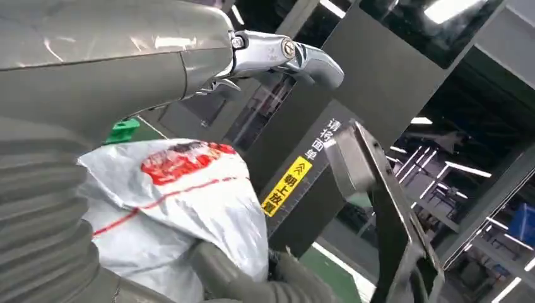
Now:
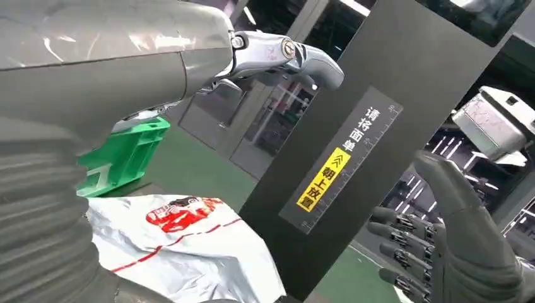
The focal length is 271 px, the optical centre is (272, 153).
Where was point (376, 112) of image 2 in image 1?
[337, 124]
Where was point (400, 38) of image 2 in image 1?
[362, 55]
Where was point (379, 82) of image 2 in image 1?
[341, 95]
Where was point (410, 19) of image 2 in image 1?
[372, 38]
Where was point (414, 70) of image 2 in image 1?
[374, 86]
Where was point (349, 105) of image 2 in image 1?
[312, 116]
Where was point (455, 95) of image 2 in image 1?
[410, 111]
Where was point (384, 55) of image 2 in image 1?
[347, 70]
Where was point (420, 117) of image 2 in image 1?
[378, 130]
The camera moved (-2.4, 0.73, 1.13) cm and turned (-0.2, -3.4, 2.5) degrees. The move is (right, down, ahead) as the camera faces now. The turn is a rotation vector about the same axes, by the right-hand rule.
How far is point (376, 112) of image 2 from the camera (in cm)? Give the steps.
Match in image 1: (337, 124)
Lens distortion: small
Corrected for the turn = (337, 124) rotated by (0.2, 3.4, -2.5) degrees = (353, 119)
Disparity in x = 353 - 376 = -23 px
Pixels from centre = 353 - 272 = 81 px
Depth = (focal length × move right - pixels from centre × move ahead) / disparity = (271 × (-2.4) - 81 × 1.13) / (-23) = (-650.4 - 91.53) / (-23) = -741.93 / (-23) = 32.3 cm
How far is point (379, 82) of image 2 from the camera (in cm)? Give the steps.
Match in image 1: (341, 95)
Lens distortion: small
Corrected for the turn = (341, 95) rotated by (0.2, 3.4, -2.5) degrees = (356, 90)
Disparity in x = 356 - 379 = -23 px
Pixels from centre = 356 - 272 = 84 px
Depth = (focal length × move right - pixels from centre × move ahead) / disparity = (271 × (-2.4) - 84 × 1.13) / (-23) = (-650.4 - 94.92) / (-23) = -745.32 / (-23) = 32.4 cm
